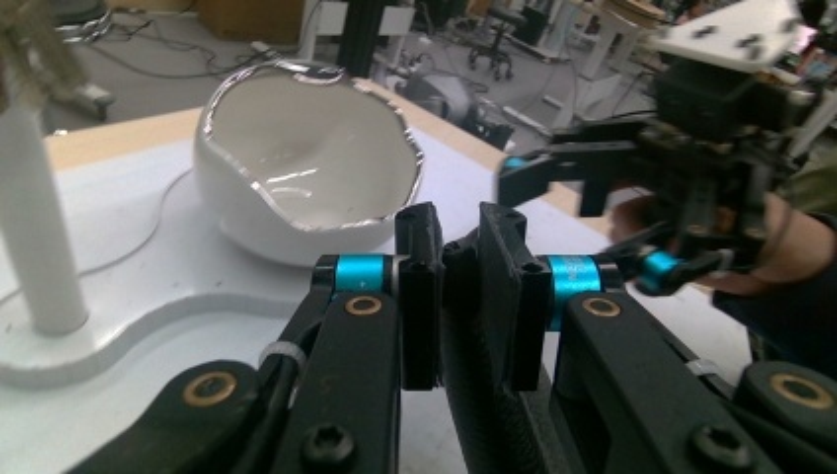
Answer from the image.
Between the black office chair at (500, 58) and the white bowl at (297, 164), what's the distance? Around 139.6 in
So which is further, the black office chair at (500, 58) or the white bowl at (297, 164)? The black office chair
